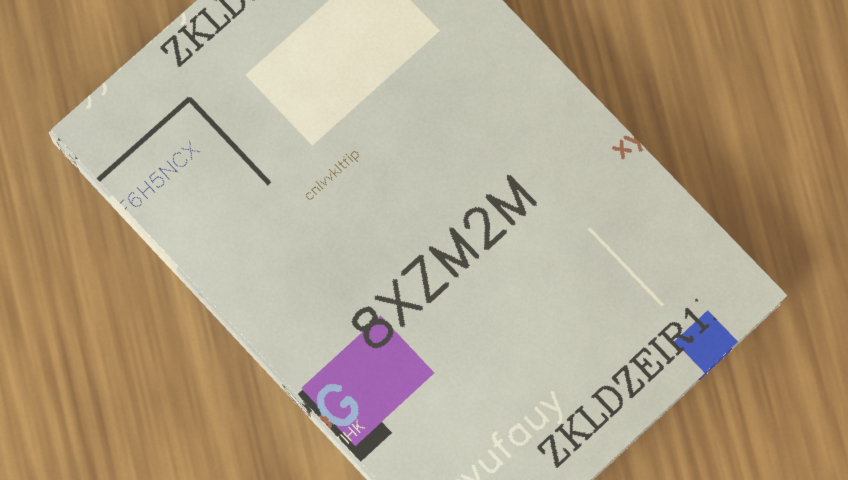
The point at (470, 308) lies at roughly 88.8 centimeters from the camera.
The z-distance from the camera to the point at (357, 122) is 89.8 centimeters.
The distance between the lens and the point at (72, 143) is 89.5 centimeters.
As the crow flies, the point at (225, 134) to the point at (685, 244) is 13.6 centimeters.
